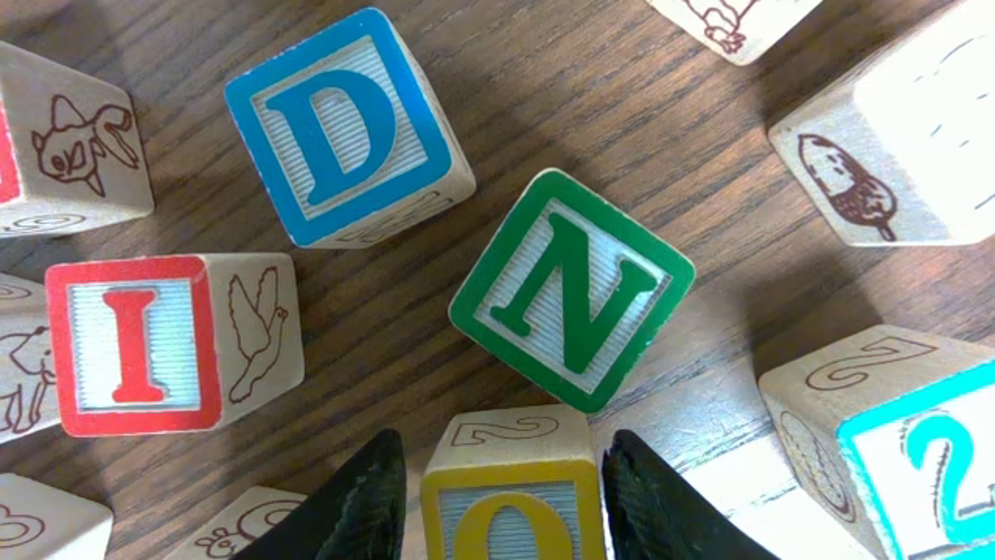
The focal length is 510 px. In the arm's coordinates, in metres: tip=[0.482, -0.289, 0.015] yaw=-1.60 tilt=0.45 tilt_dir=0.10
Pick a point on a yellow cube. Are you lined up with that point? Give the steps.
Yellow cube: at (509, 483)
Going straight down, the gripper lands at: (496, 459)
Offset right in the image ≈ 0.004 m
Offset up in the image ≈ 0.002 m
Image right, in the arm's axes = (cos(yaw), sin(yaw)) = (cos(-1.60), sin(-1.60)) = (-0.029, -1.000)
Image up, in the arm's axes = (-sin(yaw), cos(yaw)) = (1.000, -0.029)
Move = offset right * image right + offset up * image up = 0.004 * (-0.029, -1.000) + 0.002 * (1.000, -0.029) = (0.002, -0.004) m
New position = tip + move = (0.482, -0.289) + (0.002, -0.004) = (0.484, -0.293) m
Distance to move = sqrt(0.002^2 + (-0.004)^2) = 0.004 m
Lined up (within 0.02 m)? 0.004 < 0.02, so yes
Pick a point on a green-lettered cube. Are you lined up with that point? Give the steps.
Green-lettered cube: at (576, 288)
Going straight down, the gripper lands at: (496, 459)
Offset right in the image ≈ 0.014 m
Offset up in the image ≈ 0.032 m
Image right, in the arm's axes = (cos(yaw), sin(yaw)) = (cos(-1.60), sin(-1.60)) = (-0.029, -1.000)
Image up, in the arm's axes = (-sin(yaw), cos(yaw)) = (1.000, -0.029)
Move = offset right * image right + offset up * image up = 0.014 * (-0.029, -1.000) + 0.032 * (1.000, -0.029) = (0.032, -0.015) m
New position = tip + move = (0.482, -0.289) + (0.032, -0.015) = (0.514, -0.304) m
Distance to move = sqrt(0.032^2 + (-0.015)^2) = 0.035 m
Lined up (within 0.02 m)? 0.035 >= 0.02, so no
